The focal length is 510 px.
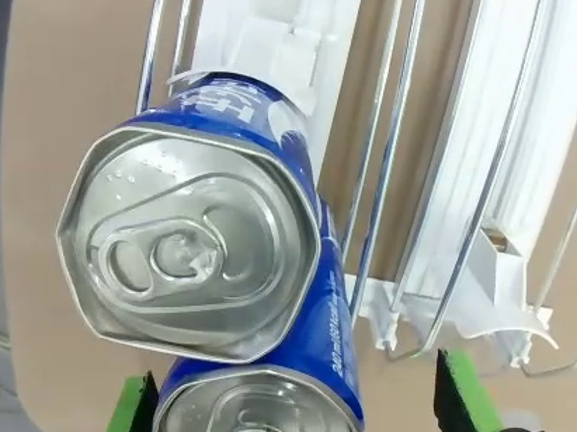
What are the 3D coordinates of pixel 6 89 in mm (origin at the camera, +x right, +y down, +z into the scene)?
(-139, -64, 219)

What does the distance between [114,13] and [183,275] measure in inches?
6.46

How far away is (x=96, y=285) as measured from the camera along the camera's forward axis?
0.312 feet

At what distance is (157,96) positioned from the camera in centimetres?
22.1

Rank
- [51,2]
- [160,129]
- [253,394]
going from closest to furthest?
[160,129]
[253,394]
[51,2]

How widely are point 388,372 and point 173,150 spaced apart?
0.749 ft

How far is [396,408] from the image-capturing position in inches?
11.31

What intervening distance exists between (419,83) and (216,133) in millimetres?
154

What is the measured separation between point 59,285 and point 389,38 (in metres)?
0.21

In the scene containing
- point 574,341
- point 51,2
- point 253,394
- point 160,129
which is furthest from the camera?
point 574,341

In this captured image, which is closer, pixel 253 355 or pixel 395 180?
pixel 253 355

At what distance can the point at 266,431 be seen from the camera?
110 millimetres

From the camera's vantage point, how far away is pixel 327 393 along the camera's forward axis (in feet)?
0.35

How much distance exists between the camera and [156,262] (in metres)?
0.09

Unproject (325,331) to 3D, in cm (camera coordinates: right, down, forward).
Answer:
(0.9, 2.8, 12.2)

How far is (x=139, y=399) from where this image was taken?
0.12 metres

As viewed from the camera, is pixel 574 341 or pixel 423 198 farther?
pixel 574 341

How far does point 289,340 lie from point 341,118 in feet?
0.44

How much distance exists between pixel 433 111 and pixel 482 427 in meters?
0.15

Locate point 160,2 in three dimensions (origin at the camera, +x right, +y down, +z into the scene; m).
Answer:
(-0.055, -0.093, 0.203)

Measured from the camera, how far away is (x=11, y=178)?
0.24m

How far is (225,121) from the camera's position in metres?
0.10

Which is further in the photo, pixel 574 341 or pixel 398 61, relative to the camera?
pixel 574 341
